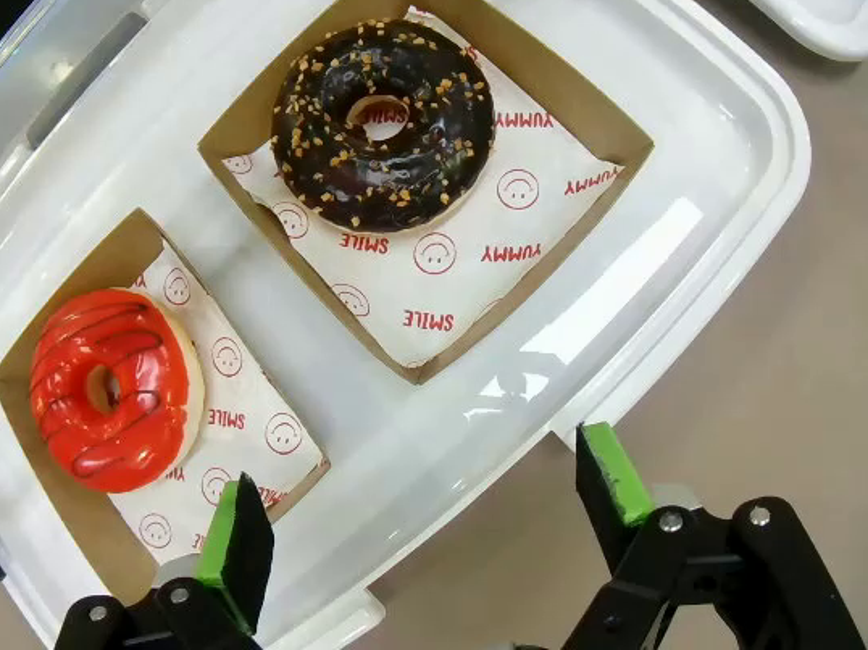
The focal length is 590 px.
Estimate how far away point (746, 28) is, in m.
0.227
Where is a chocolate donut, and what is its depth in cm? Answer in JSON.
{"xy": [370, 186], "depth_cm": 21.7}
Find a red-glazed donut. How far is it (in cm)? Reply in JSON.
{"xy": [123, 449], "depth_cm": 23.1}
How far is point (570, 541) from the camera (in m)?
0.221
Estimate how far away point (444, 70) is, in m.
0.219
